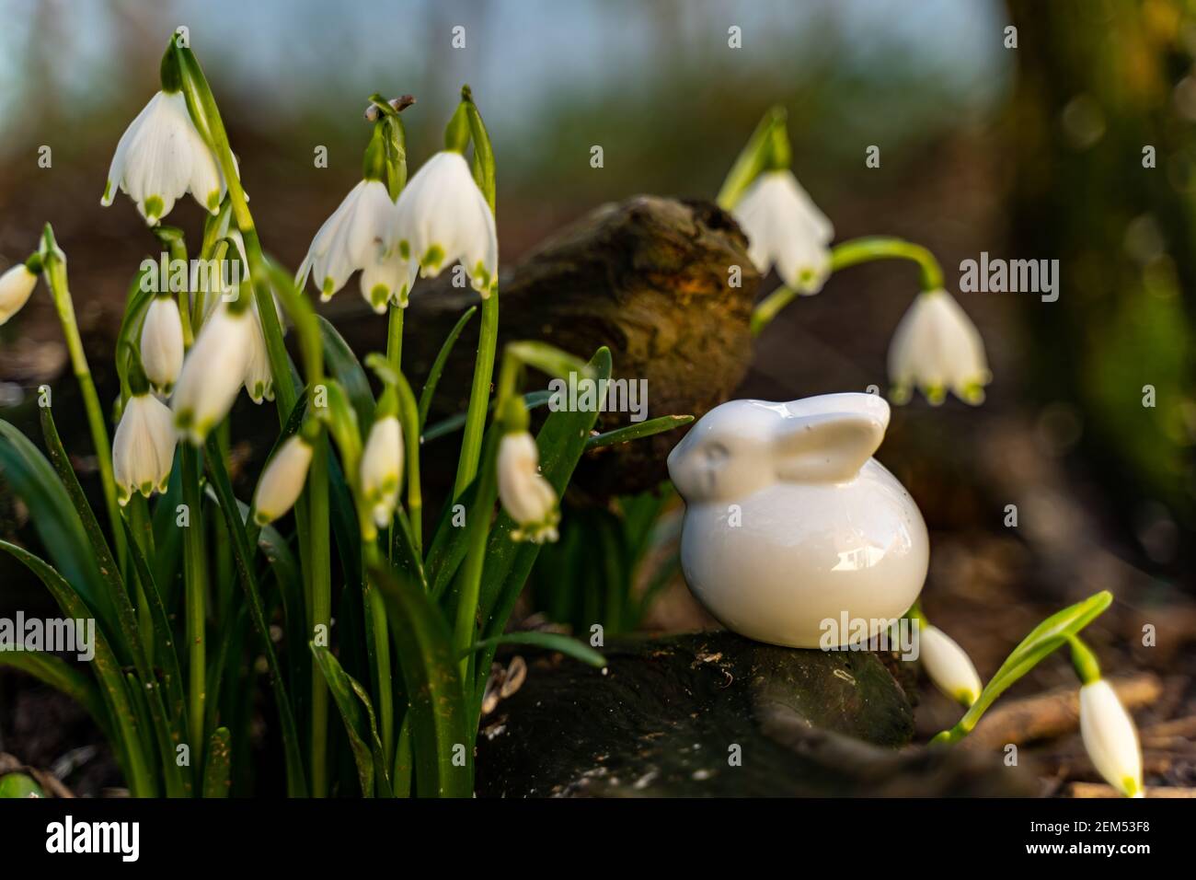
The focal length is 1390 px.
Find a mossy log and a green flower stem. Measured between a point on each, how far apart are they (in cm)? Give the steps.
Mossy log: pixel (717, 728), depth ~ 22.7 cm
Green flower stem: pixel (283, 391), depth ~ 22.4 cm
Gap across the image ~ 8.9 cm
Depth gap = 22.7 - 22.4 = 0.3 cm
Total distance = sqrt(gap across the image**2 + depth gap**2) = sqrt(8.9**2 + 0.3**2) = 8.9 cm
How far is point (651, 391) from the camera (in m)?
0.30
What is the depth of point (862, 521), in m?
0.24
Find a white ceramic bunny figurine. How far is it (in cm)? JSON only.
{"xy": [798, 518], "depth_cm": 23.7}
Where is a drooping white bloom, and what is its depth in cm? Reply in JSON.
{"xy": [449, 223], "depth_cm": 19.6}
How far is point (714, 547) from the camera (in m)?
0.24
